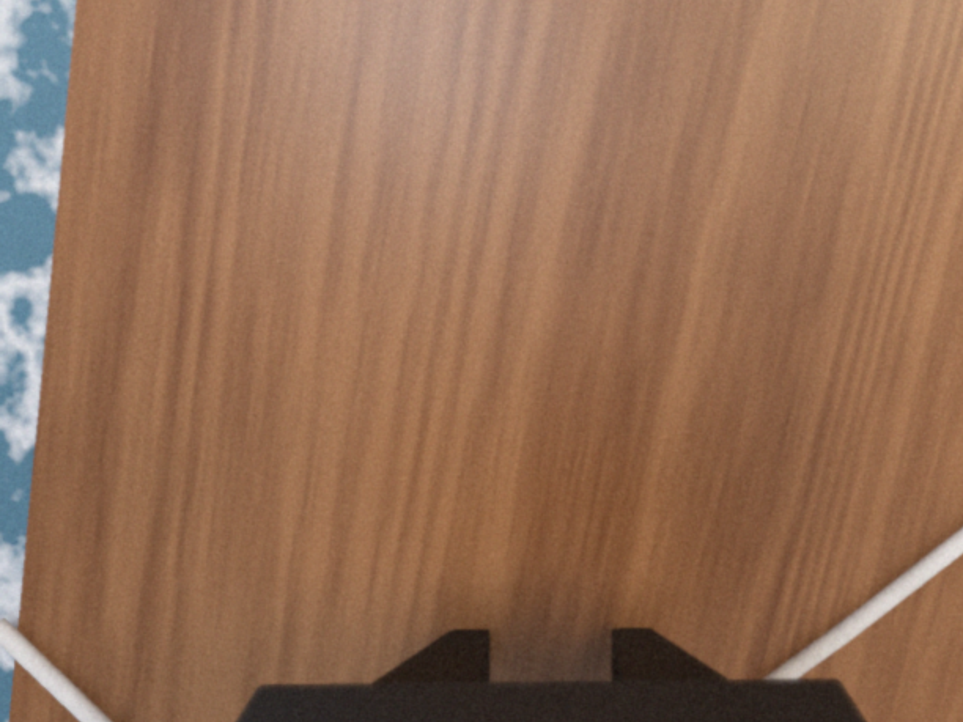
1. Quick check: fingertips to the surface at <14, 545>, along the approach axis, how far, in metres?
The surface at <14, 545>: 0.005 metres.
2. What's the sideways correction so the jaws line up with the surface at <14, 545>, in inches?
Should be 4.1 inches to the left.
